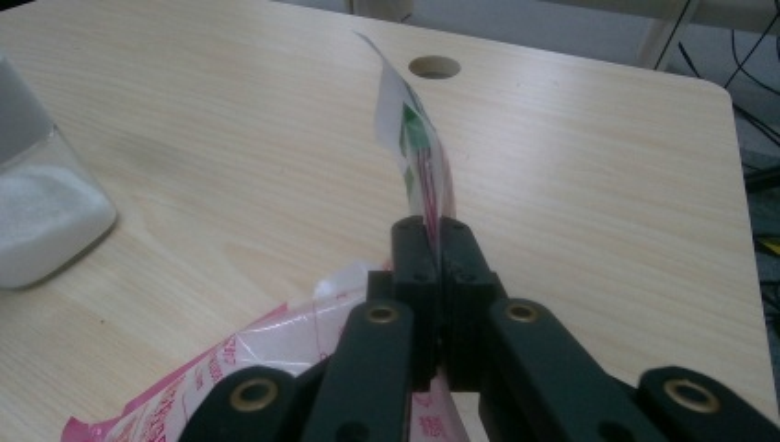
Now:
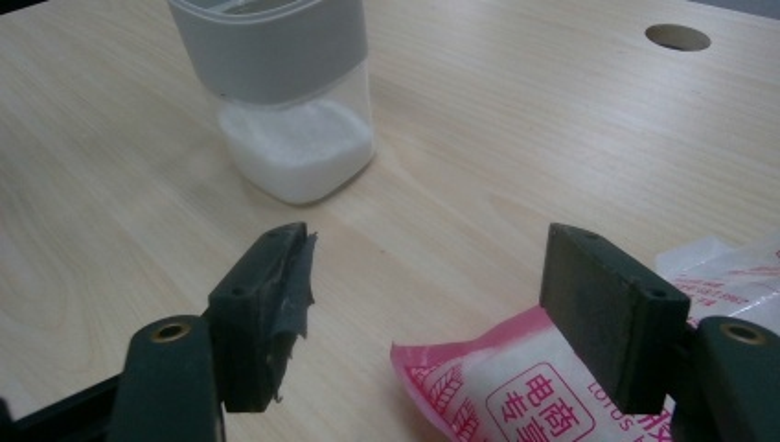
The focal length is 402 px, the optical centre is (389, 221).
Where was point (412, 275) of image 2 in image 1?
[127, 340]
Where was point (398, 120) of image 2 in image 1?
[155, 180]
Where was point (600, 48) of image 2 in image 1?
[366, 84]
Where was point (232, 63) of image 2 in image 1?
out of view
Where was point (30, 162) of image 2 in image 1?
out of view
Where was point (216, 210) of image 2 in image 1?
out of view
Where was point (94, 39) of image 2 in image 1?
out of view
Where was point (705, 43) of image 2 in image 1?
[456, 70]
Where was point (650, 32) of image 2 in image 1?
[413, 64]
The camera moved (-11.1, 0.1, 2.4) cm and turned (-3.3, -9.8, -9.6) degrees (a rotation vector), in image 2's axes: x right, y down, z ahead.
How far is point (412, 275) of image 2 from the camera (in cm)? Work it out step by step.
Same point in image 1: (127, 340)
Lens distortion: small
With the camera's turn undone = (127, 340) rotated by (3.3, 9.8, 9.6) degrees = (206, 271)
Parallax in x = 206 - 412 = -206 px
Pixels from centre = 206 - 389 = -183 px
Depth = (focal length * move right - pixels from centre * move ahead) / parallax = (402 * (-11.1) - (-183) * 2.4) / (-206) = (-4462.2 - (-439.2)) / (-206) = -4023 / (-206) = 19.5 cm
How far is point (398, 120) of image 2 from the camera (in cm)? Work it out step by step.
Same point in image 1: (155, 180)
Lens distortion: small
With the camera's turn undone = (155, 180) rotated by (3.3, 9.8, 9.6) degrees = (248, 130)
Parallax in x = 248 - 398 = -150 px
Pixels from centre = 248 - 389 = -141 px
Depth = (focal length * move right - pixels from centre * move ahead) / parallax = (402 * (-11.1) - (-141) * 2.4) / (-150) = (-4462.2 - (-338.4)) / (-150) = -4123.8 / (-150) = 27.5 cm
